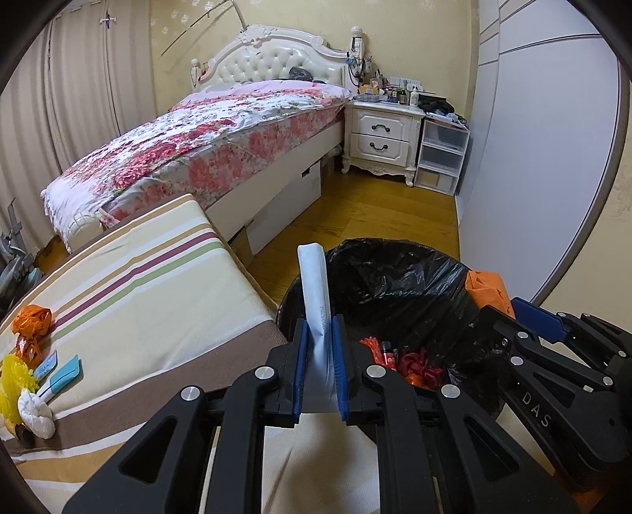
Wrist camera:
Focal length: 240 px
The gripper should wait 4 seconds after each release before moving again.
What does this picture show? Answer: It shows a gripper holding a thin white object near a black-lined bin in a bedroom.
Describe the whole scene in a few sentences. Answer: A black gripper holds a slim white item in a bedroom, beside a surface covered with striped cloth and a bin lined with a black bag. A few crumpled orange, yellow and white items lie on the cloth. Behind them are a bed with floral bedding, a white nightstand and a clear drawer unit on a wooden floor.
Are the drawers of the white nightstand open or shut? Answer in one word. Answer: Shut
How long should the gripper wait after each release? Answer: 4 seconds
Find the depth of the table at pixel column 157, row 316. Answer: 15.9 cm
